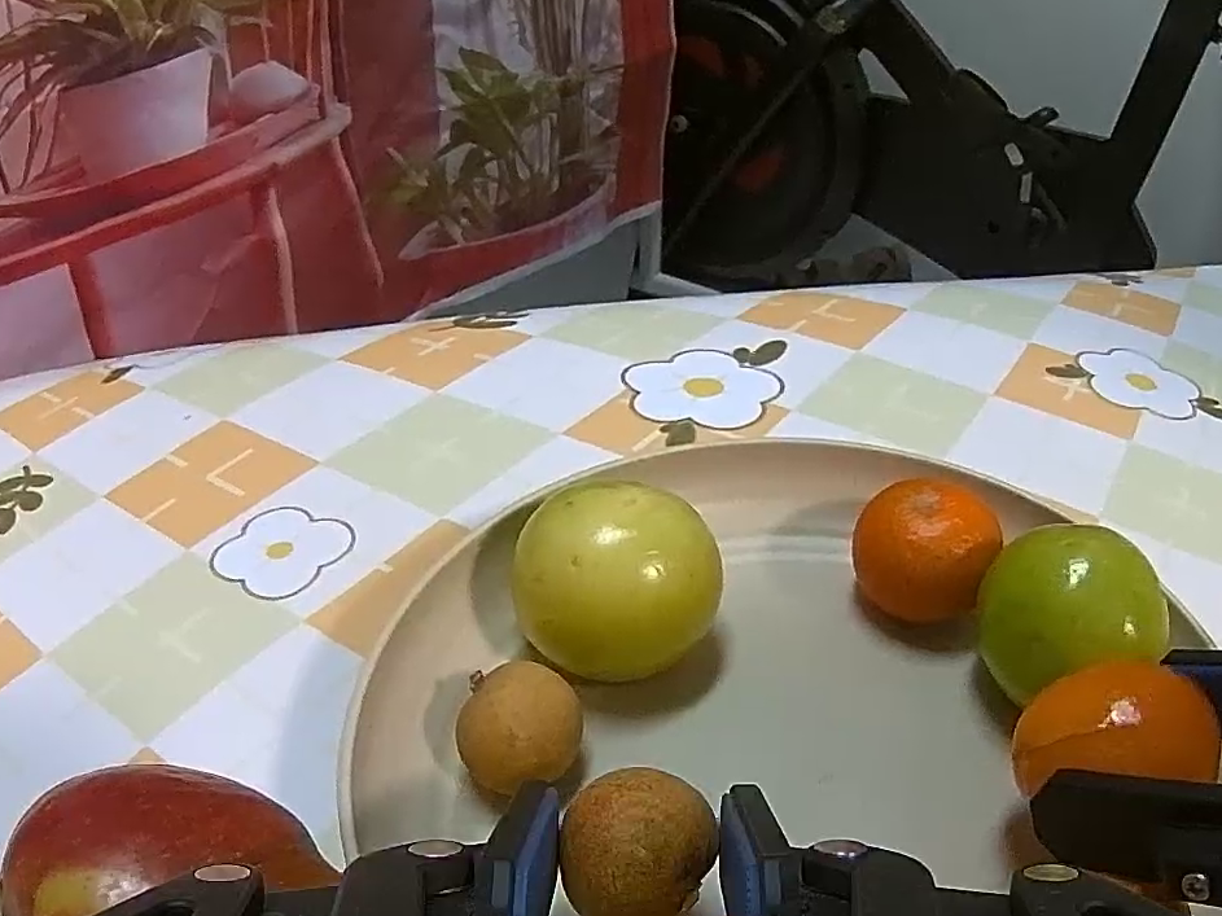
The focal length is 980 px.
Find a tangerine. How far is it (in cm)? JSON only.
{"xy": [928, 548], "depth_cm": 22.7}
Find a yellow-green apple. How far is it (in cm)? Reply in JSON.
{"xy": [621, 581], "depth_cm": 20.9}
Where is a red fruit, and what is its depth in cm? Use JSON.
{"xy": [135, 844], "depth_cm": 13.1}
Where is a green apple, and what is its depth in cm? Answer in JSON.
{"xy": [1074, 613], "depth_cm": 19.5}
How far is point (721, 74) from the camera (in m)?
1.191
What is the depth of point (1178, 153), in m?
1.141
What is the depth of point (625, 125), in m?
1.136
